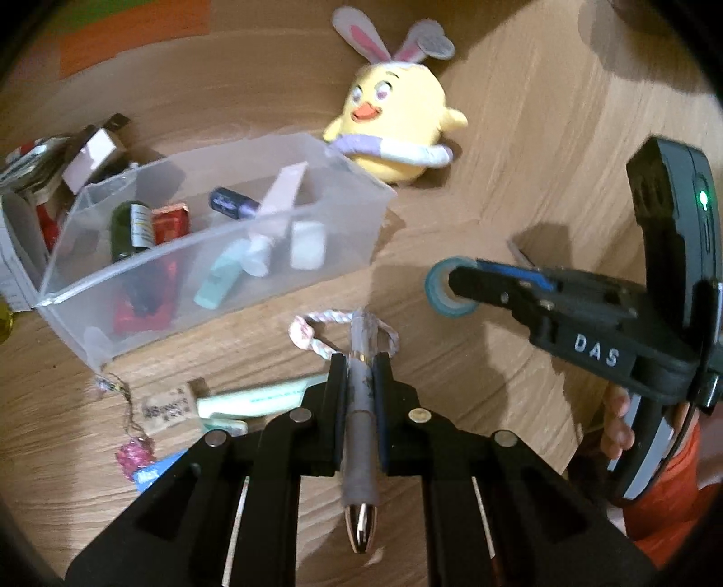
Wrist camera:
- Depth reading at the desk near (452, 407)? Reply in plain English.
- Seen from the camera, the desk near (452, 407) lies at a depth of 6.6 in.
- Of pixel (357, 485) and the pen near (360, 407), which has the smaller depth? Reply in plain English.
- Looking at pixel (357, 485) and the pen near (360, 407), what sits nearer the lens is pixel (357, 485).
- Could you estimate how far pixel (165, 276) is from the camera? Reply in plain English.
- In camera coordinates, pixel (165, 276) has a depth of 5.2 in.
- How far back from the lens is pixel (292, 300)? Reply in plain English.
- From the lens, pixel (292, 300) is about 8.2 in away.
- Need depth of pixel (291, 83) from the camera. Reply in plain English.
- From where the picture was taken, pixel (291, 83) is about 11.8 in away.
